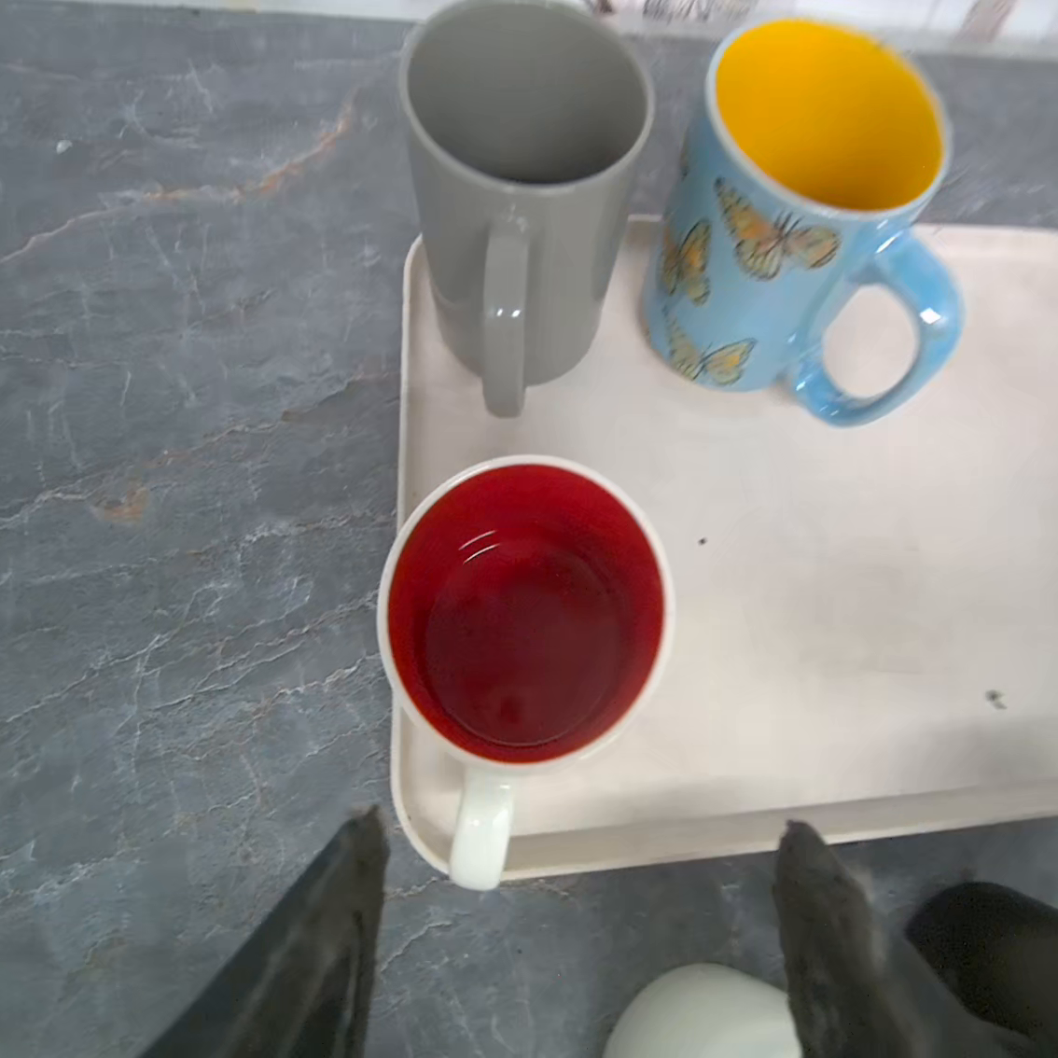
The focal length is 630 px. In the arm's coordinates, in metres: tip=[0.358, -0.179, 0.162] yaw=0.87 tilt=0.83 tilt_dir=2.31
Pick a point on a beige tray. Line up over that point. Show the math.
Beige tray: pixel (925, 618)
Spot straight below the gripper: (518, 787)
Gap right in the picture ≈ 0.178 m
Gap up in the picture ≈ 0.062 m
Picture right, in the arm's axes = (cos(yaw), sin(yaw)) = (cos(0.87), sin(0.87)) = (0.645, 0.764)
Picture up, in the arm's axes = (-sin(yaw), cos(yaw)) = (-0.764, 0.645)
Move = gap right × picture right + gap up × picture up = 0.178 × (0.645, 0.764) + 0.062 × (-0.764, 0.645) = (0.067, 0.176) m
New position = tip + move = (0.358, -0.179) + (0.067, 0.176) = (0.425, -0.003) m
Distance to move = √(0.067² + 0.176²) = 0.188 m
Lined up before moving (within 0.02 m)? 0.188 ≥ 0.02, so no
